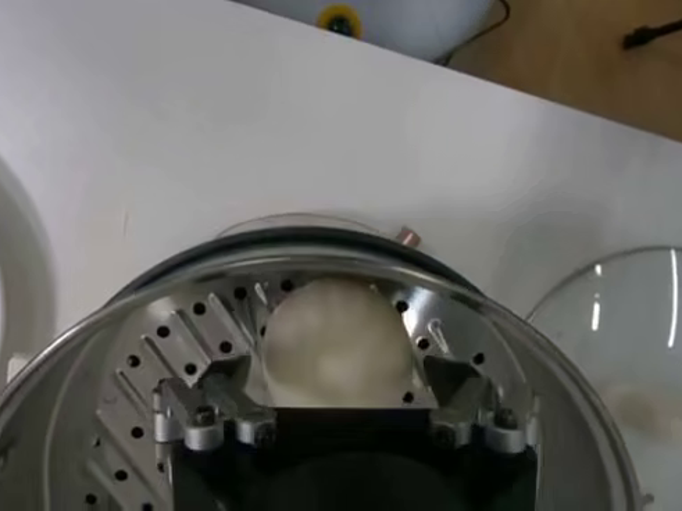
Q: Of the spot at pixel (631, 29) and the spot at pixel (327, 207), which is a longer way from the camera?
A: The spot at pixel (631, 29)
Q: Could you estimate how far the spot at pixel (420, 81) is from the camera?
A: 374 mm
Q: So how far away from us is the spot at pixel (449, 143) in this picture?
A: 386 mm
